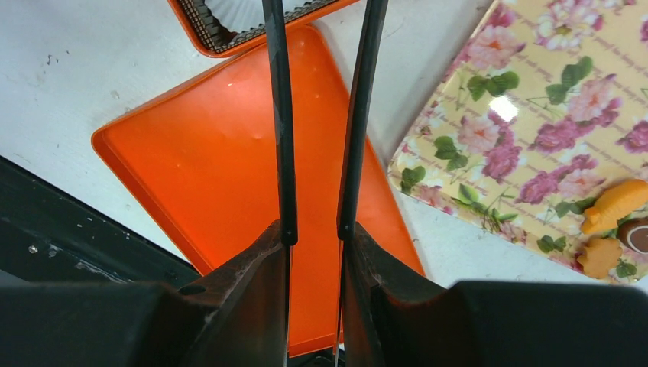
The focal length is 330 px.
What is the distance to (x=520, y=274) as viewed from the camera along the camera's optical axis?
35.0 cm

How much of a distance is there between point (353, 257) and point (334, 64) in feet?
0.588

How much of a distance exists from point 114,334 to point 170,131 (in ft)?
0.880

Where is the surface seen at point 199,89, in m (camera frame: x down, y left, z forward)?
(-0.072, 0.093, 0.253)

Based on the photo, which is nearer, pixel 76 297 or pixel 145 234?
pixel 76 297

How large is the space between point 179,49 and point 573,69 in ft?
0.941

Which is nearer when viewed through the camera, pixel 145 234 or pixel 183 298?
pixel 183 298

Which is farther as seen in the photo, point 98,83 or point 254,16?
point 98,83

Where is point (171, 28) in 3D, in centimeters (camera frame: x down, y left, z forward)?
(-10.9, 10.6, 23.2)

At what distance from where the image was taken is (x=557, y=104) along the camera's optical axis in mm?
252

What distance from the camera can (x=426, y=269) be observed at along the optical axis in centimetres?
34.6

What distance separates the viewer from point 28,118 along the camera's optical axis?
0.869 feet

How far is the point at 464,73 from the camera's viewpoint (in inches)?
9.59

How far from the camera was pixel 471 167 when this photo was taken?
282 mm

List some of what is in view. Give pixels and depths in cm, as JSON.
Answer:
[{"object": "orange lid", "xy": [229, 153], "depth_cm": 28.0}, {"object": "floral tray", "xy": [504, 108], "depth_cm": 25.5}]

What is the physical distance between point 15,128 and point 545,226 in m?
0.475

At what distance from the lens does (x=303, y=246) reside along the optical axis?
330 millimetres

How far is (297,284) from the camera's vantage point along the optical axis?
0.357 m
